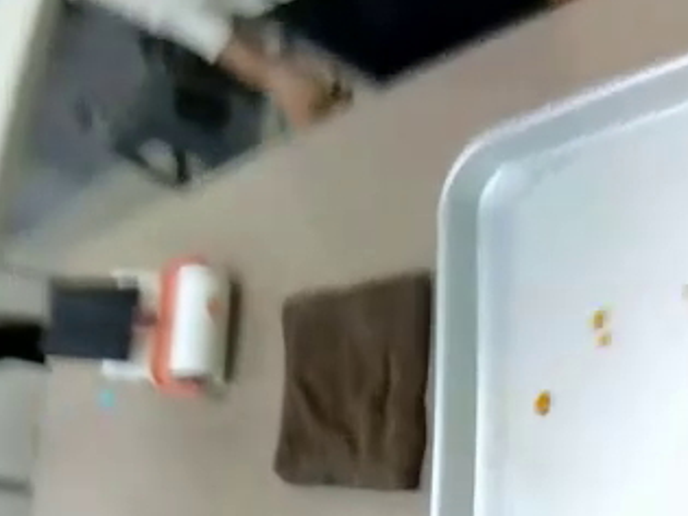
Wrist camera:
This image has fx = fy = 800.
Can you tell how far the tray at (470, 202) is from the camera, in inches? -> 22.2 in
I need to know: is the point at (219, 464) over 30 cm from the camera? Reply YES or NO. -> YES
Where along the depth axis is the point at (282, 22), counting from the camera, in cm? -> 80.1 cm
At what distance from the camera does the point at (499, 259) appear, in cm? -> 54.0 cm
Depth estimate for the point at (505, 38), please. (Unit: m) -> 0.592 m
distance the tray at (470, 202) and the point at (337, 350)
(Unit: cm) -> 15.9 cm
